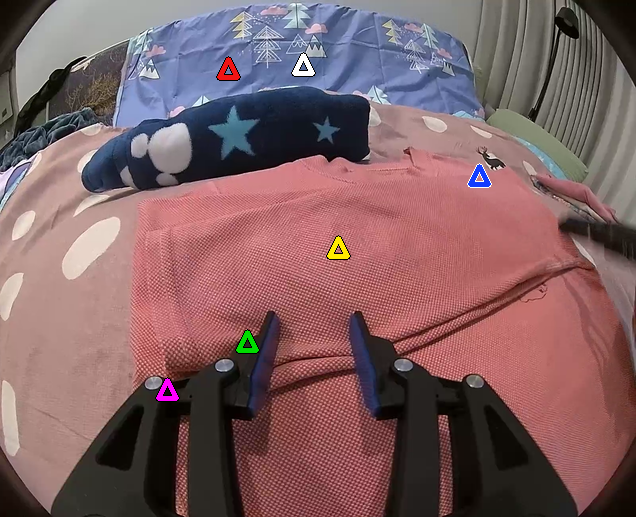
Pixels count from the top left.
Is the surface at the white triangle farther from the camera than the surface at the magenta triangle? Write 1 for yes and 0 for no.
1
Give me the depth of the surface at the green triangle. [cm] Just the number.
9.2
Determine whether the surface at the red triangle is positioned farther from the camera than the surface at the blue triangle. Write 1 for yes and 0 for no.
1
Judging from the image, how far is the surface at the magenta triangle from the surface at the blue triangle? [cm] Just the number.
31.3
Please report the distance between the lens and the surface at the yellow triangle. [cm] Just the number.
13.7
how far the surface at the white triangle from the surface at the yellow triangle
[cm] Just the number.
83.5
